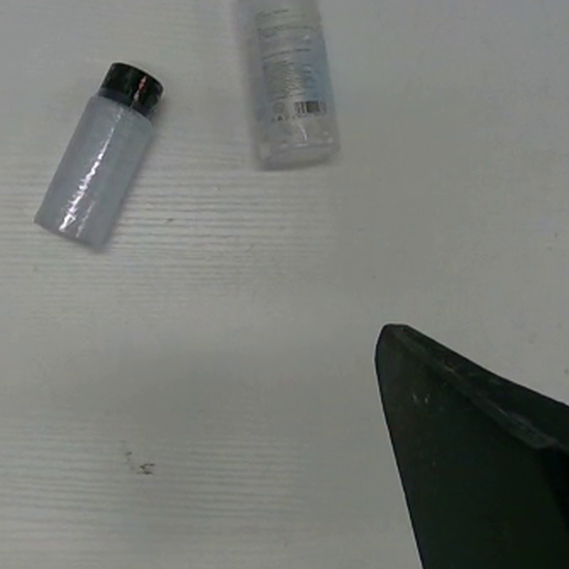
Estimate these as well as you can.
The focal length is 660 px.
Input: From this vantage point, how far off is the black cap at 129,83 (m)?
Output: Around 0.324m
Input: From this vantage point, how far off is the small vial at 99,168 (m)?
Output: Around 0.320m
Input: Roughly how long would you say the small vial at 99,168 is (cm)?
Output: Around 8.9cm
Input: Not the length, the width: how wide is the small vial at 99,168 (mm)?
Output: Around 34mm
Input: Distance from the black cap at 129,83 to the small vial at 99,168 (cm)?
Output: Around 4.4cm
